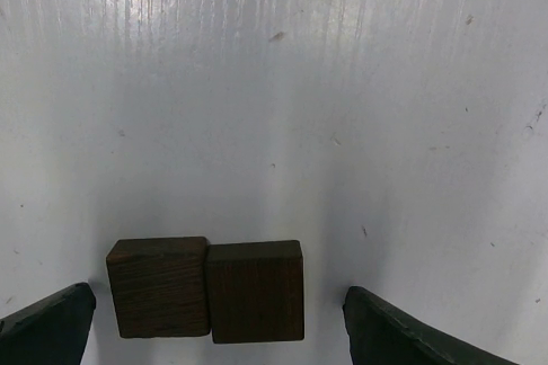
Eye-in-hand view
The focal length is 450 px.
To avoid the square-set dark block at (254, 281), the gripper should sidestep left.
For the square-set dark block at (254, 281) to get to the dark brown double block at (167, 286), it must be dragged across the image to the left.
